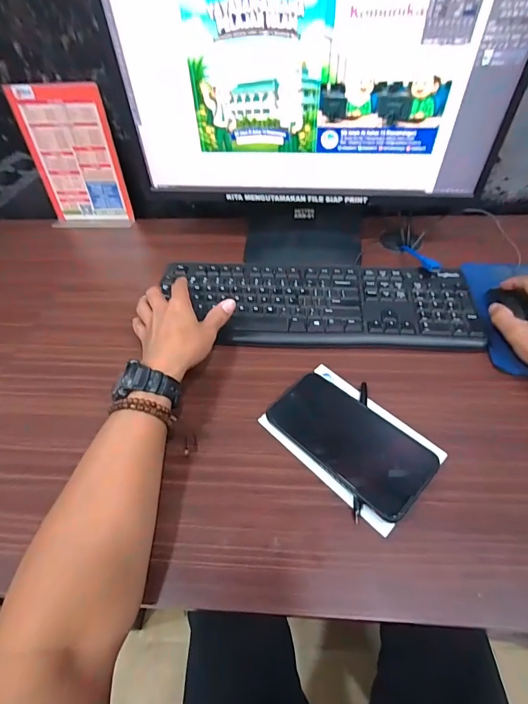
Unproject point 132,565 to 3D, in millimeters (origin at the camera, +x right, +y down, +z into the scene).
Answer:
(-103, 168, 279)

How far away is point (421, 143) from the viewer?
46.9 centimetres

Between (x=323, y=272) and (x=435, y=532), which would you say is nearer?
(x=435, y=532)

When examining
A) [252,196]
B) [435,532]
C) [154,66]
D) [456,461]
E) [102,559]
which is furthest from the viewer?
[252,196]

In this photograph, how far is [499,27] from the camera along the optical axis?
0.381 m

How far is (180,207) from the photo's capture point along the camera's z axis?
69.2 cm

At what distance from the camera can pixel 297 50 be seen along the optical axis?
41.5 centimetres

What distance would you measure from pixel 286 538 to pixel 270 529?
0.052ft

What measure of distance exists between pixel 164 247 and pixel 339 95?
16.40 inches

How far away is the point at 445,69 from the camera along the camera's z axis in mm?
412

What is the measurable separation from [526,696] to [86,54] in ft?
4.985

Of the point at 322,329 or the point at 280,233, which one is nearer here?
the point at 322,329

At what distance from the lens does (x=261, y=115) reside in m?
0.469

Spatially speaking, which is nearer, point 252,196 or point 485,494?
point 485,494

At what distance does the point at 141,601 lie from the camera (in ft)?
0.936

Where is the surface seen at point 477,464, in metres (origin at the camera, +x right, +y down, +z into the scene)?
(0.211, 0.111, 0.351)

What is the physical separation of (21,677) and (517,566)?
366mm

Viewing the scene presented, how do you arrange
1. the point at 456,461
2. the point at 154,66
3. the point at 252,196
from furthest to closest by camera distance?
the point at 252,196, the point at 154,66, the point at 456,461

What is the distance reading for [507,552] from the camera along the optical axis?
0.304m

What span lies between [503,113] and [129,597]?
2.101 feet

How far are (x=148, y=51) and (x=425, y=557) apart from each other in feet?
2.037

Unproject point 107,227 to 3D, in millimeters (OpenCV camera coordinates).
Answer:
(-304, -243, 692)

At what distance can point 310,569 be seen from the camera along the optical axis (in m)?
0.306
